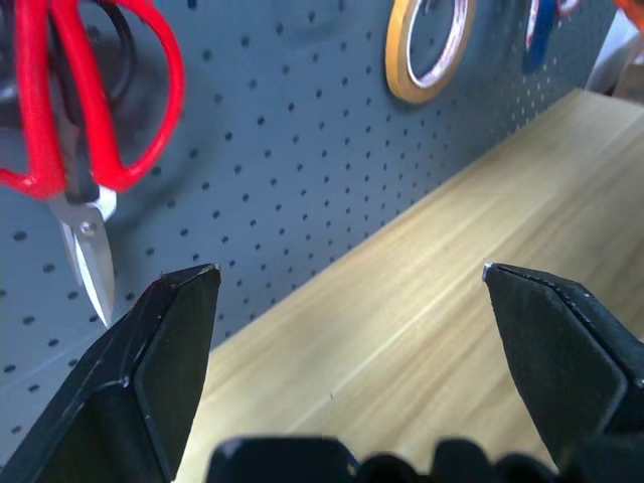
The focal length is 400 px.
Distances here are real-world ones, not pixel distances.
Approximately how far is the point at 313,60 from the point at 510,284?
0.20m

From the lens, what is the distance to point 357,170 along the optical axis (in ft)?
1.09

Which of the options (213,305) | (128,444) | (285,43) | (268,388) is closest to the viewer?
(128,444)

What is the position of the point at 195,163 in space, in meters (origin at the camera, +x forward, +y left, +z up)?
(0.227, 0.072, 0.046)

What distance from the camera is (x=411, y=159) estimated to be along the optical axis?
37.8 centimetres

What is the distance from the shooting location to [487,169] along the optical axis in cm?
46.2

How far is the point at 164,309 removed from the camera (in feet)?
0.24

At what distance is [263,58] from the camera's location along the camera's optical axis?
0.728 feet

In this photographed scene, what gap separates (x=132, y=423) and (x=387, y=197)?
344 mm

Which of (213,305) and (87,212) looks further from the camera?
(87,212)

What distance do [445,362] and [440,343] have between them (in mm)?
16

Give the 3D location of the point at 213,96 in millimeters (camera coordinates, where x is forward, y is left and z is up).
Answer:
(213, 58, 80)

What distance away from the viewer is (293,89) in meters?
0.25

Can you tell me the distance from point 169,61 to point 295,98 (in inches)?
4.39

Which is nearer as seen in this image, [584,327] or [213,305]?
[584,327]

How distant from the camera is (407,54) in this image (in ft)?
0.92

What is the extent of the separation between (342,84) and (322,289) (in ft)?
0.57

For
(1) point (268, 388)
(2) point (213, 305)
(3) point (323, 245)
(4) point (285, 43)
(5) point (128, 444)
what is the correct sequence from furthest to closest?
(3) point (323, 245)
(1) point (268, 388)
(4) point (285, 43)
(2) point (213, 305)
(5) point (128, 444)

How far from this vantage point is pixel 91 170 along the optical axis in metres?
0.16

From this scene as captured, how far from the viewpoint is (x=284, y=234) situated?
31.3cm

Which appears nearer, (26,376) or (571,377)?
(571,377)

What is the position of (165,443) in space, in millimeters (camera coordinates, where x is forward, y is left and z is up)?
(68, 27, -35)

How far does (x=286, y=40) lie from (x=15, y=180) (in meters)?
0.15
